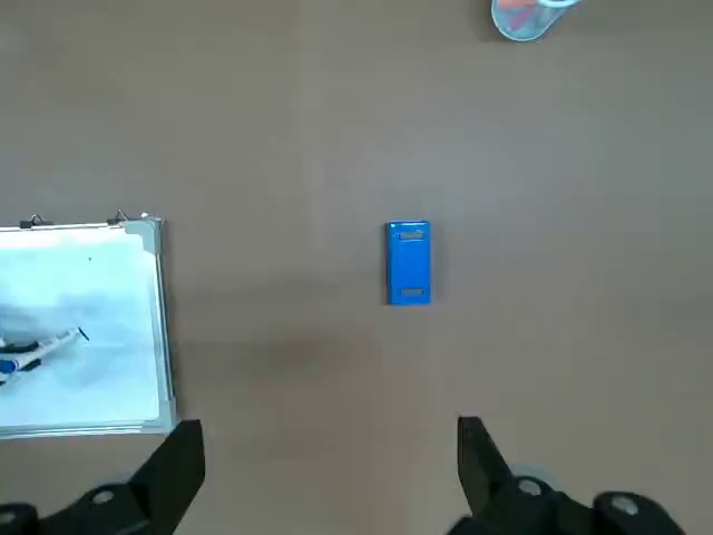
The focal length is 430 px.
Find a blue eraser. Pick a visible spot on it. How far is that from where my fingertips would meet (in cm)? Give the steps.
Where the fingertips would meet: at (334, 420), depth ~ 15.6 cm
Blue eraser: at (407, 236), depth ~ 55.2 cm
Forward = object depth - fingertip depth = 55.2 - 15.6 = 39.6 cm
Right of the fingertips ~ 7.1 cm
Down from the fingertips ~ -9.6 cm
Total distance = sqrt(forward**2 + right**2 + down**2) = sqrt(39.6**2 + 7.1**2 + (-9.6)**2) = 41.4 cm
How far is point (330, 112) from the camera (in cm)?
56.8
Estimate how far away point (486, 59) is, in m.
0.56
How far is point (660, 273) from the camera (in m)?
0.58
